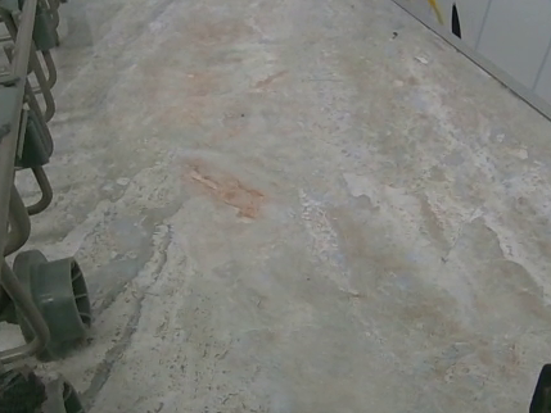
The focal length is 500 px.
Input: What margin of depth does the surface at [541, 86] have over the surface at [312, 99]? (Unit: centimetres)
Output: 8.3
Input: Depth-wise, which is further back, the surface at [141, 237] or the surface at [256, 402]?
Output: surface at [141, 237]
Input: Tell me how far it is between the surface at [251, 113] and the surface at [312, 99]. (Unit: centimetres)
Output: 3.8
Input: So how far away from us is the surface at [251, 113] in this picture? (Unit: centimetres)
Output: 28.2
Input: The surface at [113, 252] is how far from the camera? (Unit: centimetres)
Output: 20.4
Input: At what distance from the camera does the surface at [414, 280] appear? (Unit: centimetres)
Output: 19.0
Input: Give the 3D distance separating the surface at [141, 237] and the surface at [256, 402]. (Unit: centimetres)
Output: 8.8
